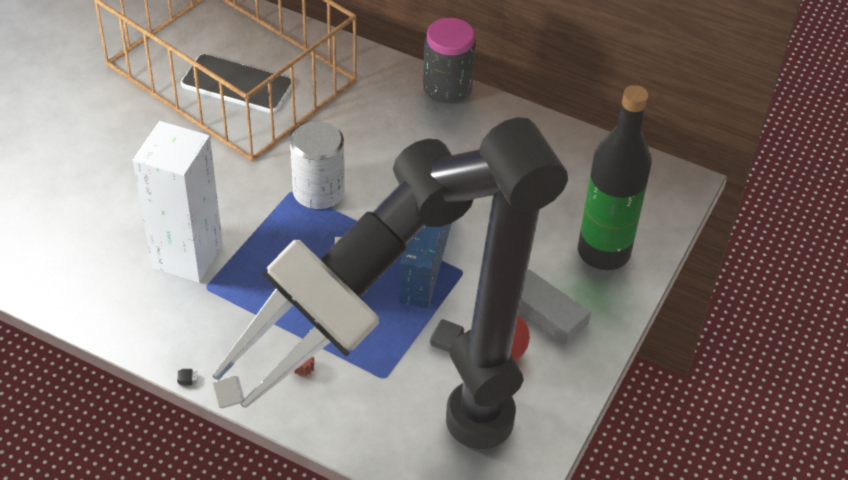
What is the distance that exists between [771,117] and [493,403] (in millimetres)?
1667

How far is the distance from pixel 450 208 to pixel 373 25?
96.4 centimetres

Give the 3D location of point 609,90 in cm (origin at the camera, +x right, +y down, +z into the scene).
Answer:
(29.7, -24.0, 226.9)

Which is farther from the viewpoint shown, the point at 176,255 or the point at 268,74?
the point at 268,74

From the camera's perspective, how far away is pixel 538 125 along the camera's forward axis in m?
2.141

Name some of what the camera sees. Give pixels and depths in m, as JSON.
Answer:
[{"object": "charger", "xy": [445, 334], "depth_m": 1.863}, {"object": "phone", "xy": [240, 79], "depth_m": 2.173}]

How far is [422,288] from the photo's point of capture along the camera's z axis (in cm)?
187.6

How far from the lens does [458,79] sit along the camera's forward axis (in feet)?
6.964

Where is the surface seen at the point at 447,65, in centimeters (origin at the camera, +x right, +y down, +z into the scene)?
(3.5, -25.9, 209.8)

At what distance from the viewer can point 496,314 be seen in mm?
1587

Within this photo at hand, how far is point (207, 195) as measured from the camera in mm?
1858

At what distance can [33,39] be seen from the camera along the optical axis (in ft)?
7.311

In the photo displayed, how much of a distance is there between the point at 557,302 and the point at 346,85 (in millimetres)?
523

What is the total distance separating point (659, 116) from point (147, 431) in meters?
1.077

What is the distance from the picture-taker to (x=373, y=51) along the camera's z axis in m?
2.236

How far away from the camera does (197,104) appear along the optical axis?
214.6 cm

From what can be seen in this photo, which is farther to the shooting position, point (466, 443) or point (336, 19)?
point (336, 19)

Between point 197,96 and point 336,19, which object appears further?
point 336,19
